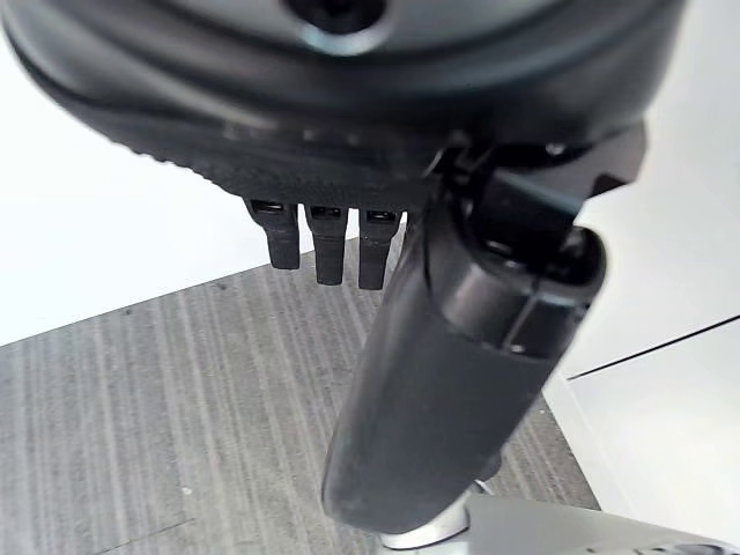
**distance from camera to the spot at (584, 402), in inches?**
Its depth is about 20.4 in.

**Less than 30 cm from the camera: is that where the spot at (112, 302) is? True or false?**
False

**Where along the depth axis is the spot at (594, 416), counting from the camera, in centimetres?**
50.5 cm, roughly.

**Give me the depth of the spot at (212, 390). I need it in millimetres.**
Close to 695 mm.

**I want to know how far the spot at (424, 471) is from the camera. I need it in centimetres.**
Roughly 7.9 cm from the viewpoint.

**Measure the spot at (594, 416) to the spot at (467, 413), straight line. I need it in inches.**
roughly 21.6 in

